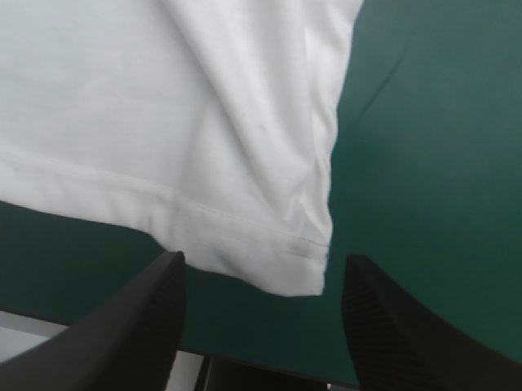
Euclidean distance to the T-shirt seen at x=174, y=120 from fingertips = 6.8 centimeters.
